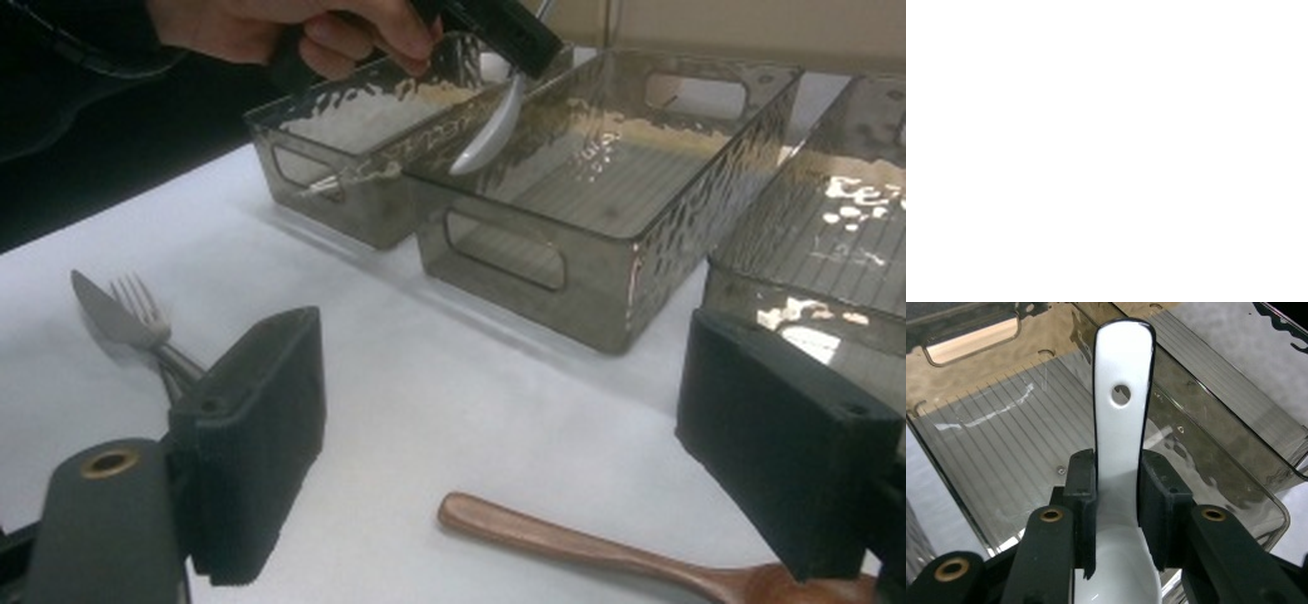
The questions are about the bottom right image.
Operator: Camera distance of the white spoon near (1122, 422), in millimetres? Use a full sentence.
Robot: The depth of the white spoon near (1122, 422) is 89 mm.
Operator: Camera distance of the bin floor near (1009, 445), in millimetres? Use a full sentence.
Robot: The depth of the bin floor near (1009, 445) is 235 mm.
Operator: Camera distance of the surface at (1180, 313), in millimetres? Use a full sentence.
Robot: The depth of the surface at (1180, 313) is 363 mm.
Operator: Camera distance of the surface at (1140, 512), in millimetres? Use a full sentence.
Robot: The depth of the surface at (1140, 512) is 93 mm.
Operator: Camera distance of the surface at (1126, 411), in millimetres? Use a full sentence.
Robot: The depth of the surface at (1126, 411) is 89 mm.
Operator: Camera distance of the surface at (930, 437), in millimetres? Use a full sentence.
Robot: The depth of the surface at (930, 437) is 222 mm.
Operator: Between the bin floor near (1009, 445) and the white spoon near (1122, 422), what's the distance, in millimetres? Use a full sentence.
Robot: The real-world distance between the bin floor near (1009, 445) and the white spoon near (1122, 422) is approximately 172 mm.
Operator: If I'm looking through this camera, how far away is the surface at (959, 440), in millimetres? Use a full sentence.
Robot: By my estimate, the surface at (959, 440) is 226 mm from the camera.
